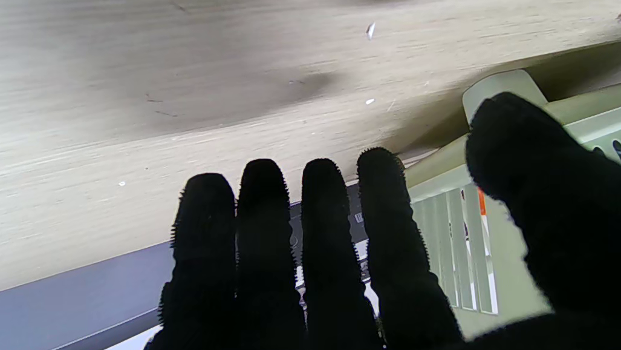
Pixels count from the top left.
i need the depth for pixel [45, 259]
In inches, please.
14.2 inches.

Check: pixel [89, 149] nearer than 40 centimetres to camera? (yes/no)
Yes.

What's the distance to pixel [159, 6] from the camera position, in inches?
3.4 inches.

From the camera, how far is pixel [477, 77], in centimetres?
22.8 centimetres.

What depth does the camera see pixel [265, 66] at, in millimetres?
130 millimetres.

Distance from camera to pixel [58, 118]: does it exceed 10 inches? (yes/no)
No.

